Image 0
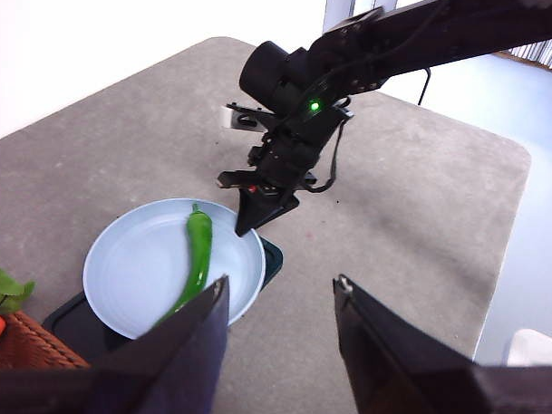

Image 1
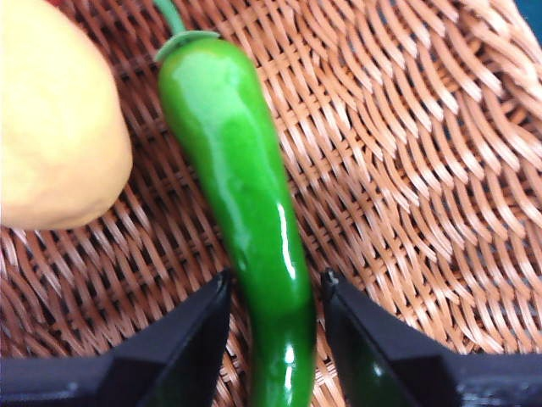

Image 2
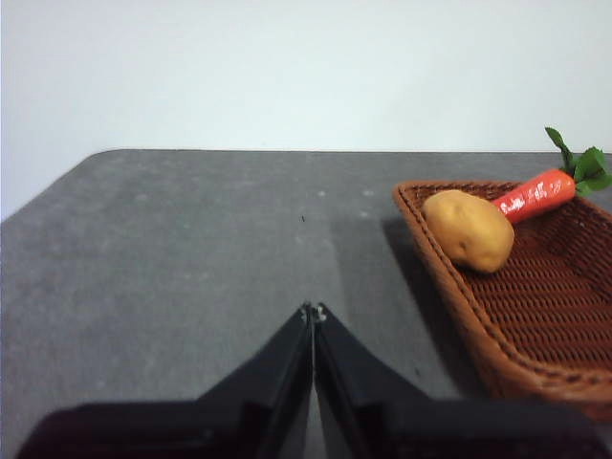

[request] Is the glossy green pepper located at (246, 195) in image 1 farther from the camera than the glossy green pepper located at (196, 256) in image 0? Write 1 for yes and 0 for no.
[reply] 0
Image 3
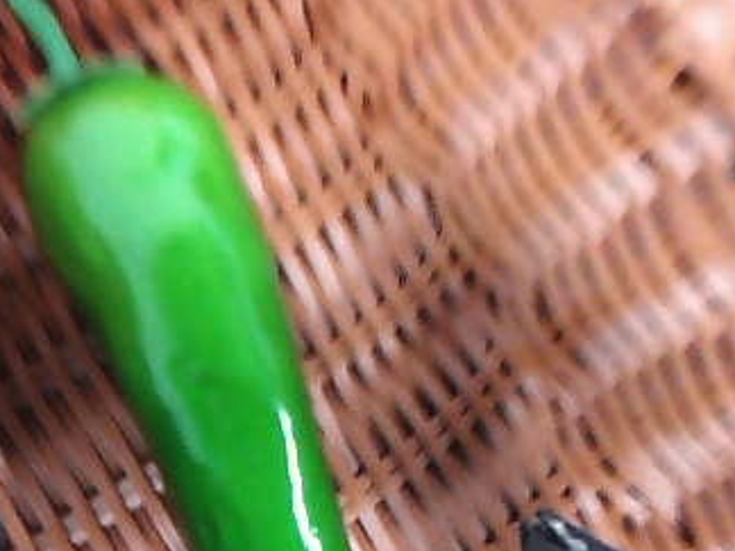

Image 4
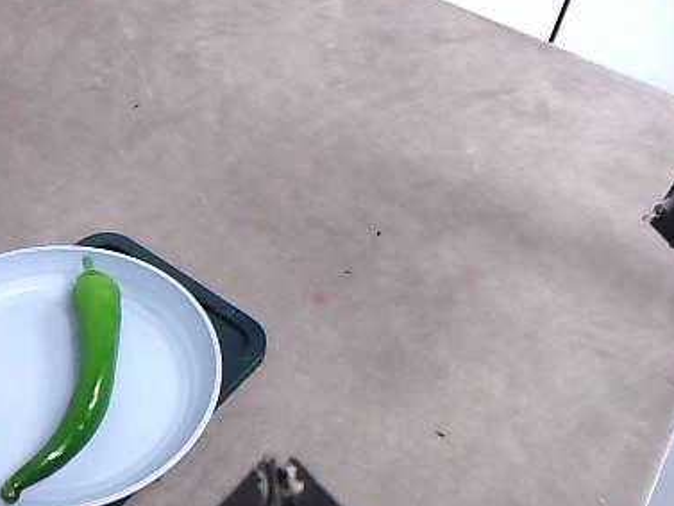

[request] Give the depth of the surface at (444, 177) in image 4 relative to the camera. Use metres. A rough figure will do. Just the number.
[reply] 0.71
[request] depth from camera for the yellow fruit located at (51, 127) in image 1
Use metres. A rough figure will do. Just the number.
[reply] 0.10
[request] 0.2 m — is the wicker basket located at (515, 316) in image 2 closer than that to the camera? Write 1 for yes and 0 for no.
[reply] 0
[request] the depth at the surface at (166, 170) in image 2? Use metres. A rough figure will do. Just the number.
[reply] 0.65
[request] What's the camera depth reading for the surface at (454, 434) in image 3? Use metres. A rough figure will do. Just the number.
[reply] 0.18
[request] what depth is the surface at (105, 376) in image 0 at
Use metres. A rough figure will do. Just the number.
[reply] 0.06
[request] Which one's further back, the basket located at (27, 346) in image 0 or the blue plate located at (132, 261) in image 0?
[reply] blue plate
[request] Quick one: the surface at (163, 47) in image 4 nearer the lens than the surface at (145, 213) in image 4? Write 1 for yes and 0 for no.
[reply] 0
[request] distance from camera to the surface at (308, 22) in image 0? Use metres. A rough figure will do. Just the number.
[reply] 1.40
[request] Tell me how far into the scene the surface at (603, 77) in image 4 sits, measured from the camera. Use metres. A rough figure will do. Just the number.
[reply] 0.86
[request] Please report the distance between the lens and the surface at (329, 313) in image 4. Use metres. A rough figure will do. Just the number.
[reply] 0.58
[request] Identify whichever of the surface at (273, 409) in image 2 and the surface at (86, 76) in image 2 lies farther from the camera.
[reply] surface at (86, 76) in image 2
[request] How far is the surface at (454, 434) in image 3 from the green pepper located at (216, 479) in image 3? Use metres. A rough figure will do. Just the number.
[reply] 0.05
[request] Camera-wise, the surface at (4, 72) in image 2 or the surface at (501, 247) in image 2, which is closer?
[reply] surface at (501, 247) in image 2
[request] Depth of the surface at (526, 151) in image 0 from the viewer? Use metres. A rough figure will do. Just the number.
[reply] 0.78
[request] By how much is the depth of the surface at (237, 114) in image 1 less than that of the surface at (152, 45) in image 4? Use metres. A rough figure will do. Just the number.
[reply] 0.66
